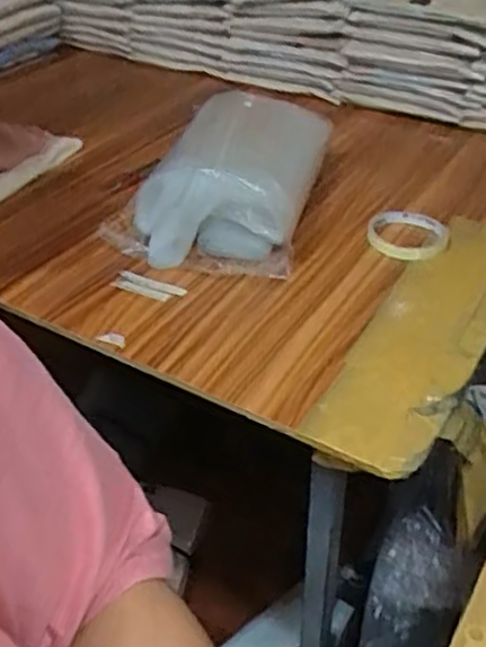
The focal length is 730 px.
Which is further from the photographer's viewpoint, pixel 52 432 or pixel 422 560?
pixel 422 560

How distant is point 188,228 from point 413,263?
23.9 cm

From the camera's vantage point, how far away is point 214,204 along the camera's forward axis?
0.75m

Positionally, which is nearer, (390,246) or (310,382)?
(310,382)

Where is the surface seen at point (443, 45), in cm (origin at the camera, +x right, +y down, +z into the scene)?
(28.4, -39.3, 103.2)

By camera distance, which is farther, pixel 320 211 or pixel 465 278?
pixel 320 211

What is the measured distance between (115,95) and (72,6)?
0.20 meters

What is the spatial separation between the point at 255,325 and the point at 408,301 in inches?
6.06

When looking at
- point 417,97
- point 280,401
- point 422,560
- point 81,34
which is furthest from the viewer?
point 81,34

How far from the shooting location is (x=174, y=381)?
0.62 metres

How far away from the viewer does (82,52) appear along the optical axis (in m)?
1.34

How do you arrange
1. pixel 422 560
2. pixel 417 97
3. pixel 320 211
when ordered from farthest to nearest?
1. pixel 417 97
2. pixel 320 211
3. pixel 422 560

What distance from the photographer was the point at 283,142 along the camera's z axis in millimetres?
894

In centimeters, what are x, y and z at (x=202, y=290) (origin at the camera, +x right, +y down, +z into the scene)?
(-4.0, -3.3, 71.9)

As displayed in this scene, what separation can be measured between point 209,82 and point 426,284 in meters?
0.69

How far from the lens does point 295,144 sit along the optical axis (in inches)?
35.41

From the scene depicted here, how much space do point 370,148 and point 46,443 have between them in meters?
0.76

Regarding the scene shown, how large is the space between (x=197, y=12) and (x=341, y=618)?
95.0 cm

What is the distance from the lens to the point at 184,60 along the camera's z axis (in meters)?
1.26

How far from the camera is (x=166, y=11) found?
1.24 metres

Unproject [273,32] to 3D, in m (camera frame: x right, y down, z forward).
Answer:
(0.049, -0.465, 1.152)

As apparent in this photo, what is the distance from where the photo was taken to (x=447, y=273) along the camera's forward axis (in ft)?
2.48

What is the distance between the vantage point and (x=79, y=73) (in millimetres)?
1323
